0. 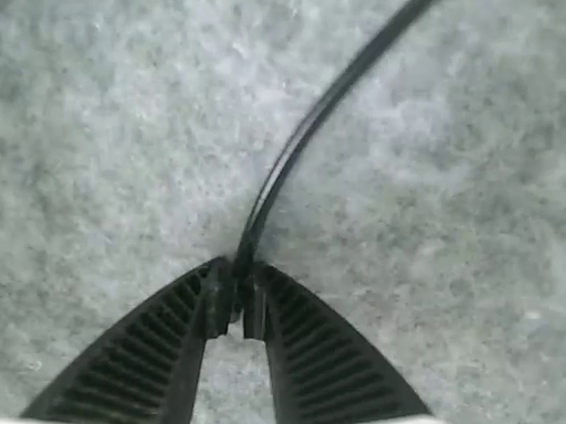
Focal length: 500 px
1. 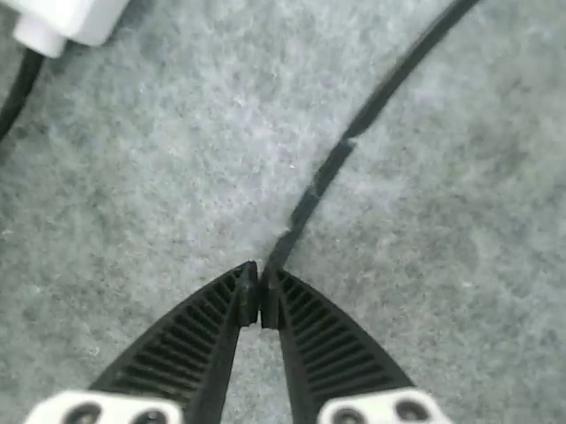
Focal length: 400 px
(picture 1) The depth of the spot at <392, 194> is 13 cm.
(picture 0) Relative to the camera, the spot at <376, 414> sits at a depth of 8 cm.
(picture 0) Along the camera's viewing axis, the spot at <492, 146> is 12 cm out.
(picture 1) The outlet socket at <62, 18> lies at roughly 10 cm from the camera.
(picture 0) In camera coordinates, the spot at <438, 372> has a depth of 14 cm.
